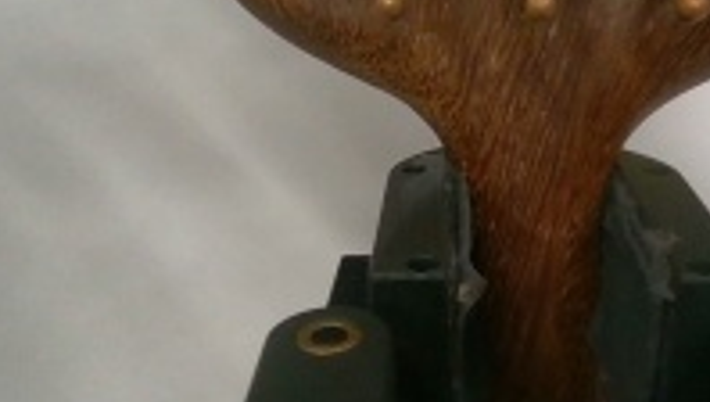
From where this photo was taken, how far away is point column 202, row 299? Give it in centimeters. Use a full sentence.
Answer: Along the camera's viewing axis, point column 202, row 299 is 20.7 cm out.
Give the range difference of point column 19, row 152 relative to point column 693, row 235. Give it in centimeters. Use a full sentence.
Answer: Point column 19, row 152 sits deeper in the scene than point column 693, row 235, by 16.2 cm.
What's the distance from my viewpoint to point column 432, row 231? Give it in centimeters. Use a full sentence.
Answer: Relative to the camera, point column 432, row 231 sits at a depth of 7.8 cm.
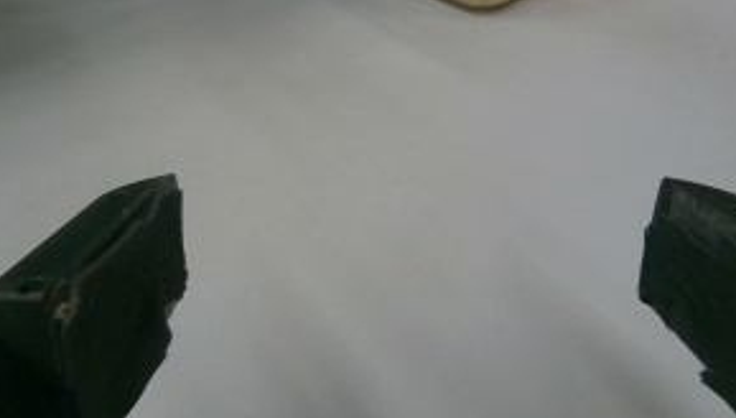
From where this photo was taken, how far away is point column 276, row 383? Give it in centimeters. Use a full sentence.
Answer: Along the camera's viewing axis, point column 276, row 383 is 17.2 cm out.
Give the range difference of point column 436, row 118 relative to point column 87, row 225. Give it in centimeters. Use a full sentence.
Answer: Point column 436, row 118 sits deeper in the scene than point column 87, row 225, by 18.0 cm.
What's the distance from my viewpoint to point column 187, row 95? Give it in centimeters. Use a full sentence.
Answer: Relative to the camera, point column 187, row 95 sits at a depth of 27.7 cm.
